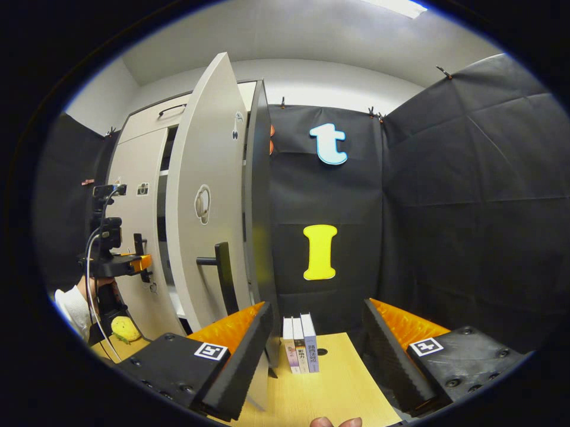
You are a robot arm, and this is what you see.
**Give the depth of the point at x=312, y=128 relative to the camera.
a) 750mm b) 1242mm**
a) 750mm

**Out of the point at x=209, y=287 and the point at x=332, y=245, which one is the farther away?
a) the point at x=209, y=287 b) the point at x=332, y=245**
b) the point at x=332, y=245

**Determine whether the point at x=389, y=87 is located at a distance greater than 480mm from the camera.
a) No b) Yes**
b) Yes

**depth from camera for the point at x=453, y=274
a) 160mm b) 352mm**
b) 352mm

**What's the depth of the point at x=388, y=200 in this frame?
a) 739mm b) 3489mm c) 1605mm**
a) 739mm

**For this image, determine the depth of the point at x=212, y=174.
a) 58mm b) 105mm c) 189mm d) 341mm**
c) 189mm

